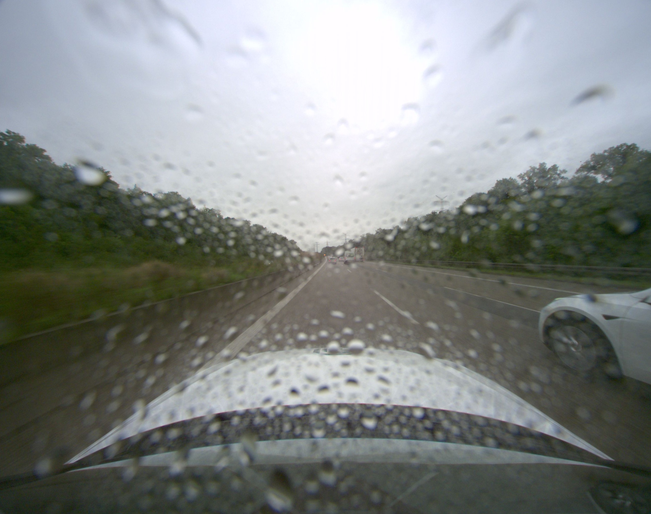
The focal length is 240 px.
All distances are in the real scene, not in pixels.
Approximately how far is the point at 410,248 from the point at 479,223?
116 ft

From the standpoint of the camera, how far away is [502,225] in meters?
23.3

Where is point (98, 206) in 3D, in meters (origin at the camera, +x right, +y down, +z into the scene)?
(-40.87, -8.53, 42.93)

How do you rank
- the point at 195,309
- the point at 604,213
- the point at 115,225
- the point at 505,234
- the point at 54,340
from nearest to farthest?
the point at 54,340
the point at 195,309
the point at 604,213
the point at 505,234
the point at 115,225

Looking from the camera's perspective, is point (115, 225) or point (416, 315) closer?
point (416, 315)

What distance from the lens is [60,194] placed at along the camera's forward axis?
1599 inches

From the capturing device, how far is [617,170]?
1439 cm

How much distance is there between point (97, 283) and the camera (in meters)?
3.81

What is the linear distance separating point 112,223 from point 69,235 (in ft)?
58.9

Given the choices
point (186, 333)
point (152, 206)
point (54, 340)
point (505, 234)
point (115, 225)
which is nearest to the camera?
point (54, 340)

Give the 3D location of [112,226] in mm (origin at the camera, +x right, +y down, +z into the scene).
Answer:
(-40494, -5313, 45315)

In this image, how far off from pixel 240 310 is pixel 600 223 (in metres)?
21.2

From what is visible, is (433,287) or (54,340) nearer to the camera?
(54,340)

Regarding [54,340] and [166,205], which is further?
[166,205]

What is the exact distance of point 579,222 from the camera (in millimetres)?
17189

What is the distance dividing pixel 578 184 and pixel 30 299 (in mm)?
90267

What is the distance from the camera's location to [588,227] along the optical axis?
1499 centimetres

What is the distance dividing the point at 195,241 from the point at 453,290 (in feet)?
240

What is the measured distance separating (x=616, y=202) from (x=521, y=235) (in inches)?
285

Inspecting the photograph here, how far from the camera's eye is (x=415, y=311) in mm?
6601

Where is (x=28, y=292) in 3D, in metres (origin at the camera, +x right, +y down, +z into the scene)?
(-3.30, 0.40, 2.67)

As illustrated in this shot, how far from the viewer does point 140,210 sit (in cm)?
5321

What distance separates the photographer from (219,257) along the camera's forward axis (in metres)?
58.8
